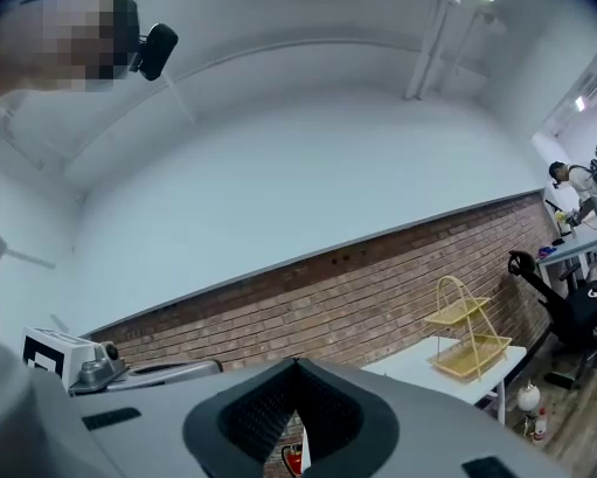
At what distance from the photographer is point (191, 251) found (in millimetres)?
968

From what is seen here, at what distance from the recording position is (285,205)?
1047 mm

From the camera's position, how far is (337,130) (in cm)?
132.1

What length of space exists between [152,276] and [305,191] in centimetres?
110.4

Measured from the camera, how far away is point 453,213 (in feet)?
3.368

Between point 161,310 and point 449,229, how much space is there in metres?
2.121

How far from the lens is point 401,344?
0.803 meters

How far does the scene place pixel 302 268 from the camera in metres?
1.030

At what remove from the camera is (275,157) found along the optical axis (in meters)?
1.224

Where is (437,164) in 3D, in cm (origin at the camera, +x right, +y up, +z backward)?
(105.8, 62.1, -116.0)

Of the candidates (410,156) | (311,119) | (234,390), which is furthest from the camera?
(311,119)

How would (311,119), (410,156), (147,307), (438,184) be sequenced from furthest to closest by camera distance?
(311,119)
(410,156)
(438,184)
(147,307)

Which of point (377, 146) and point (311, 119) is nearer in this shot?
point (377, 146)

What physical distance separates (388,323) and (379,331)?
0.241 feet

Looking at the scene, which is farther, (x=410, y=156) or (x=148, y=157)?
(x=148, y=157)

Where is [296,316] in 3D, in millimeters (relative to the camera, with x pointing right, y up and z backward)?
(-13, -426, -916)

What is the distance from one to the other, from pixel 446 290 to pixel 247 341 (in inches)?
50.68

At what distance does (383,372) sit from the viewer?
631mm

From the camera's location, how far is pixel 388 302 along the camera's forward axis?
91.2cm

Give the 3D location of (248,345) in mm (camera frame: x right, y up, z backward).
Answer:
(-289, -590, -861)

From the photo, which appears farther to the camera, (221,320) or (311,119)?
(311,119)

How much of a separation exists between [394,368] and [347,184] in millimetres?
1054

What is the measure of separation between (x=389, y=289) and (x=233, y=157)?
1399 mm
